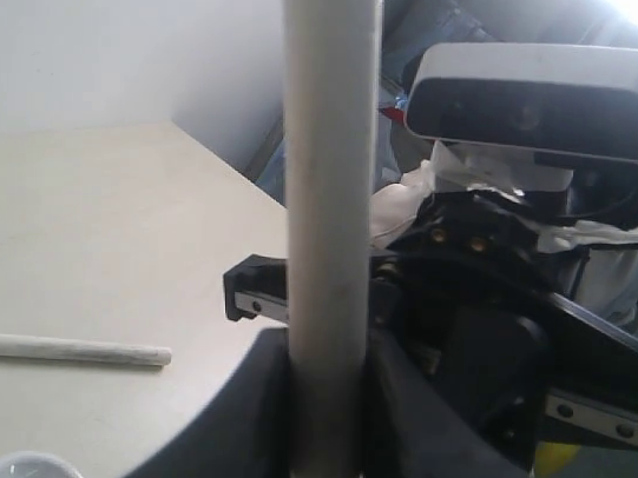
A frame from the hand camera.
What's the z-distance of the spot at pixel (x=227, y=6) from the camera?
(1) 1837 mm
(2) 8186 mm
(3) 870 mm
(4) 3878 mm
(3) 870 mm

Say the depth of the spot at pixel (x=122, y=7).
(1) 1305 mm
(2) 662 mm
(2) 662 mm

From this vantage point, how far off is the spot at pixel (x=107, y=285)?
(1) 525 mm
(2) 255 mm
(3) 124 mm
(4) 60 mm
(1) 525 mm

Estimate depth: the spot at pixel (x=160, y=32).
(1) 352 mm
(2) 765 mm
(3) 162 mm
(2) 765 mm

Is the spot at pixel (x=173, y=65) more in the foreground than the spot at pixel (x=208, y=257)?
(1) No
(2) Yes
(1) No

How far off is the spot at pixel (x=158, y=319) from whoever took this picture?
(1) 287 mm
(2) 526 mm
(2) 526 mm

